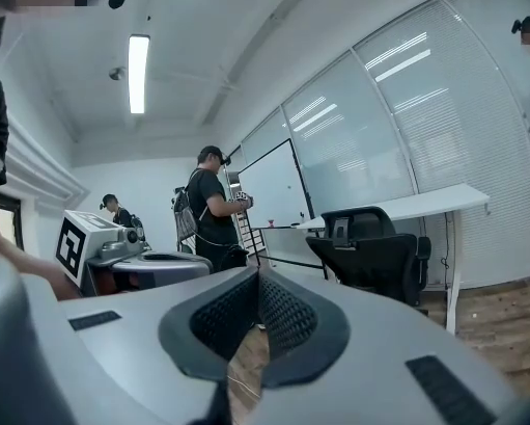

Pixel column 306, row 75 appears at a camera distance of 1.3 metres.
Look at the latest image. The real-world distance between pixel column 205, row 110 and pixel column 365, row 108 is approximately 2.8 metres.
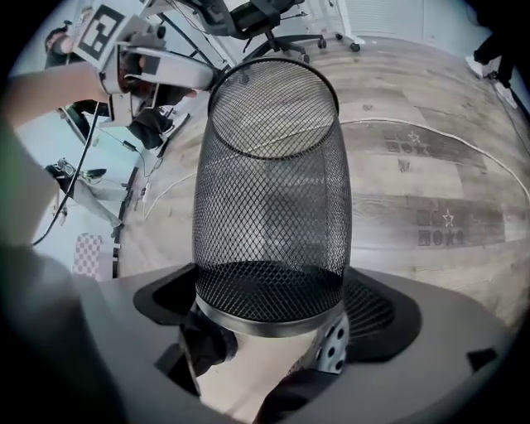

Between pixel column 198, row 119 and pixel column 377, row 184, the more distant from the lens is pixel column 198, row 119.
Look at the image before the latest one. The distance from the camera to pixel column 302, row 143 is 1.7 metres.
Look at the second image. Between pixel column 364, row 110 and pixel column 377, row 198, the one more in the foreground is pixel column 377, row 198.
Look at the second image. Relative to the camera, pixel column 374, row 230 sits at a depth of 0.2 metres.
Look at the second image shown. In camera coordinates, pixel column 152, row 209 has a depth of 0.7 metres.
